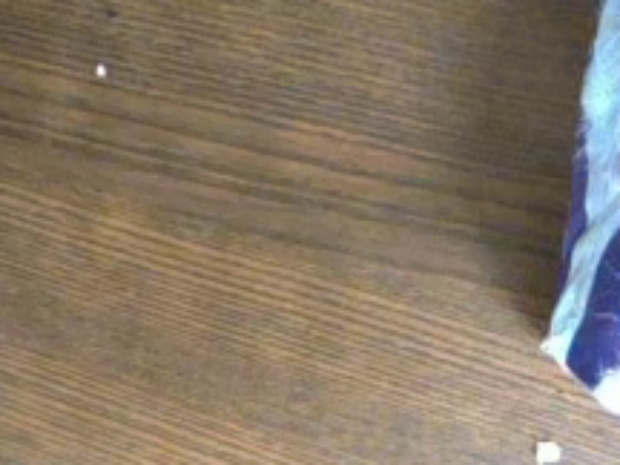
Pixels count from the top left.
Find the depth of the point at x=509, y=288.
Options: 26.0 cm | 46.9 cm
26.0 cm
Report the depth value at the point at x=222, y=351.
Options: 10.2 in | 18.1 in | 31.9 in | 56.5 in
10.2 in
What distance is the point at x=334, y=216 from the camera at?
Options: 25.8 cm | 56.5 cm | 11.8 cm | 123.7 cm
25.8 cm
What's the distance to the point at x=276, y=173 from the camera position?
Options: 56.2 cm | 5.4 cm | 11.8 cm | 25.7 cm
25.7 cm
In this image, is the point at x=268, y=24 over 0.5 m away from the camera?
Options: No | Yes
No
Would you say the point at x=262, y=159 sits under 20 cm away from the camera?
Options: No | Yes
No
